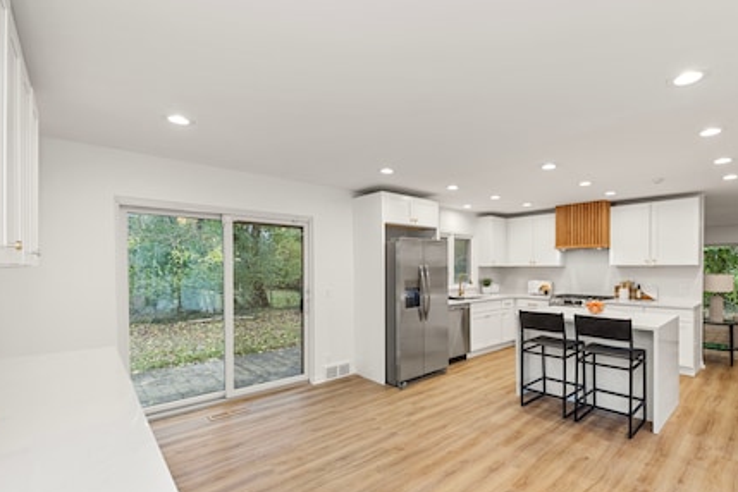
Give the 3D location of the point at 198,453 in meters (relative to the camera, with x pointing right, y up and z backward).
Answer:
(-1.22, -1.56, -3.00)

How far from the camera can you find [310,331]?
183 inches

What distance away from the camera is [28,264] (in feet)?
5.85

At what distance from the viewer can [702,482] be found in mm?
2164

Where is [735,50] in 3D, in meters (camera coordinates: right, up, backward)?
(1.67, 0.88, -1.67)

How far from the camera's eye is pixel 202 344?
4.07 metres

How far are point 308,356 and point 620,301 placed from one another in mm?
4321

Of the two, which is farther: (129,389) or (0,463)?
(129,389)

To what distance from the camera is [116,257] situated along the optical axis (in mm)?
3635

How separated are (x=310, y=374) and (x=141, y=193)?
8.11 ft

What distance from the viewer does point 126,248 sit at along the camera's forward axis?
374cm

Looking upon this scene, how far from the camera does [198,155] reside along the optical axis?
3.72 m

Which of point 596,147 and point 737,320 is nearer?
point 596,147

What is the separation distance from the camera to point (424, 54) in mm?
1879

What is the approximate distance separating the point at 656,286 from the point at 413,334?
12.4 ft

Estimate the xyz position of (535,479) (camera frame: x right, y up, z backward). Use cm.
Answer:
(110, -153, -235)

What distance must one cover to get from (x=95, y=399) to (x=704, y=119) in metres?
3.71

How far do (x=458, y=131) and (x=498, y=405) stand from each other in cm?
258

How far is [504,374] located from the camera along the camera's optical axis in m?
4.66

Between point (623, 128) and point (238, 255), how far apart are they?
361 centimetres

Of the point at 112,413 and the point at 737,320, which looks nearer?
the point at 112,413

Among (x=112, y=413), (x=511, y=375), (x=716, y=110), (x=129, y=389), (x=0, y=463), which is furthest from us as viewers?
(x=511, y=375)

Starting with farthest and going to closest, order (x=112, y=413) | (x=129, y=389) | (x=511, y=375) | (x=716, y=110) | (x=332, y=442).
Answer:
(x=511, y=375) > (x=332, y=442) > (x=716, y=110) > (x=129, y=389) > (x=112, y=413)
